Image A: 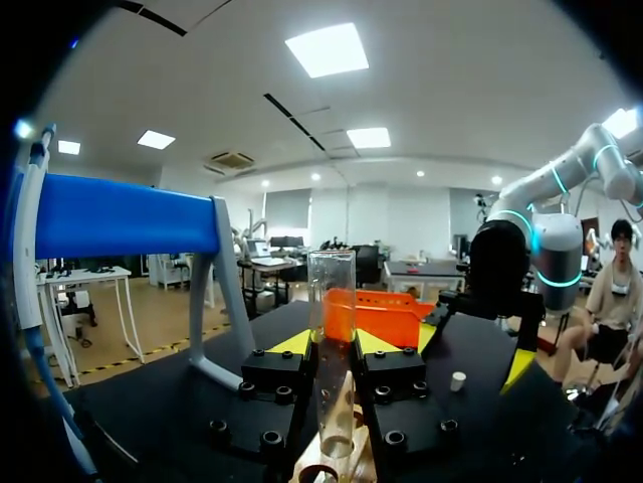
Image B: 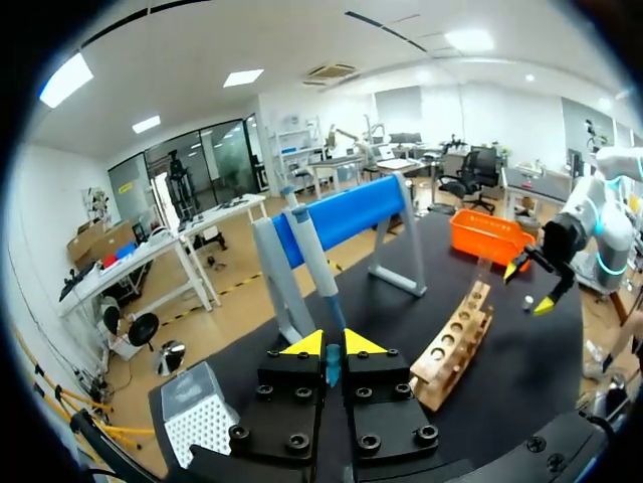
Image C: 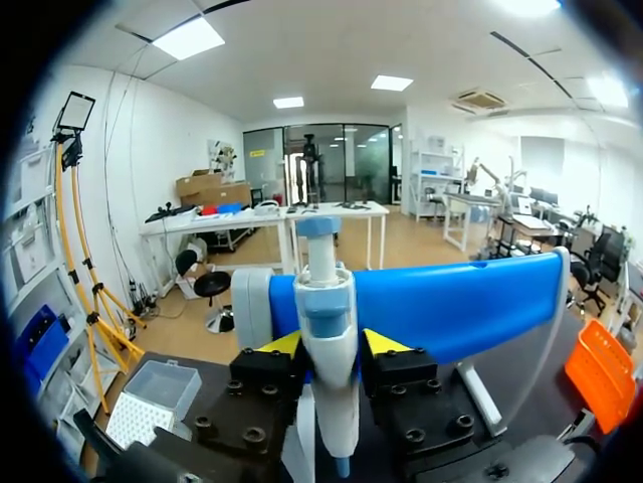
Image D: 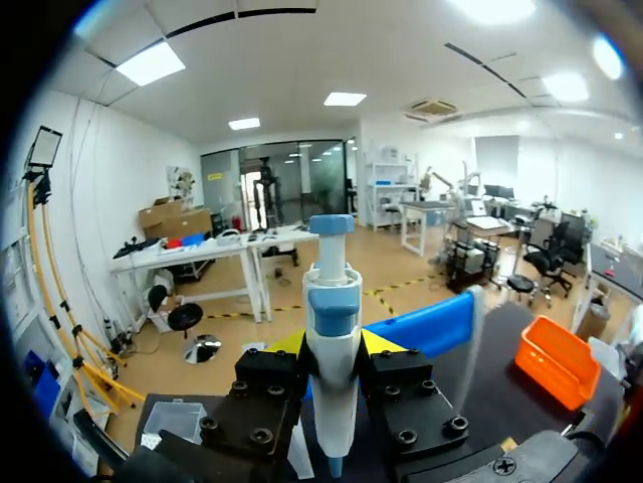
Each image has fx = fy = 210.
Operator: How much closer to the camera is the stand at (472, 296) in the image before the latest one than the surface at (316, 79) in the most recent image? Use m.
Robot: 2.11
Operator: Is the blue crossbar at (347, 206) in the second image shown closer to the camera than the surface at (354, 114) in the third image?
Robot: Yep.
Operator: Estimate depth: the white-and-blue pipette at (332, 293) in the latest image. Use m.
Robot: 0.09
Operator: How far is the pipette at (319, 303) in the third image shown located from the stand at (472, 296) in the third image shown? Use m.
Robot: 0.10
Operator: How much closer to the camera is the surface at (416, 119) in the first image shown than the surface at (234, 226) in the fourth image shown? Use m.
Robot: 2.99
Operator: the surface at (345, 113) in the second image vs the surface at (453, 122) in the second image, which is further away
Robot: surface at (345, 113) in the second image
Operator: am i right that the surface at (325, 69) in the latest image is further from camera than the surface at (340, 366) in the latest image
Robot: Yep.
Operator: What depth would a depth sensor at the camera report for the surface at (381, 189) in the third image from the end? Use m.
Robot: 0.36
